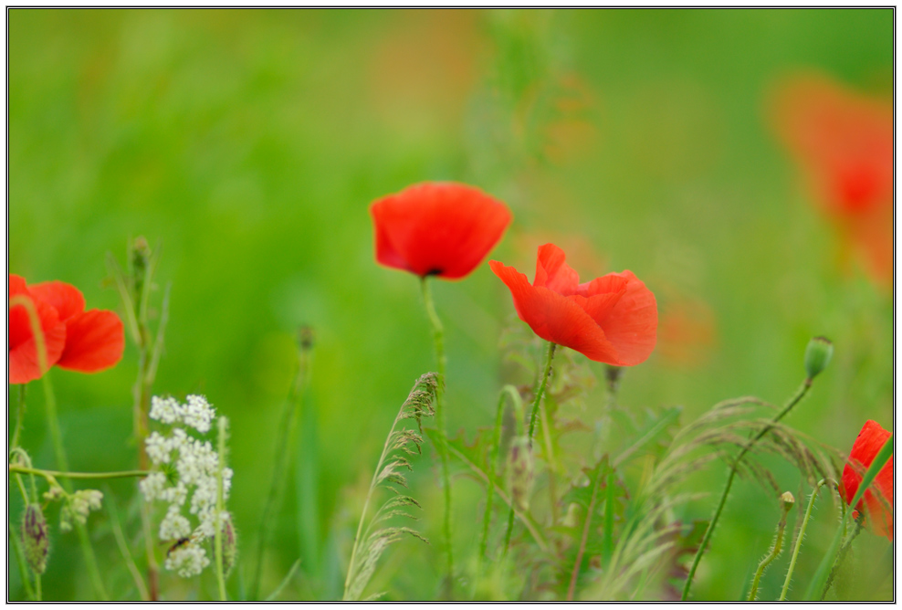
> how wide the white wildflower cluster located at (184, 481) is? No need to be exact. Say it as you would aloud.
Four centimetres.
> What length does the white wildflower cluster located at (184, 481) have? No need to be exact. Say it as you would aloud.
Eight centimetres.
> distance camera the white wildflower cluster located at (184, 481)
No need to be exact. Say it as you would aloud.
Forty-five centimetres.
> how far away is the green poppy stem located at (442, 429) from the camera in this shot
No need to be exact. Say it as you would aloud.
Fifty centimetres.
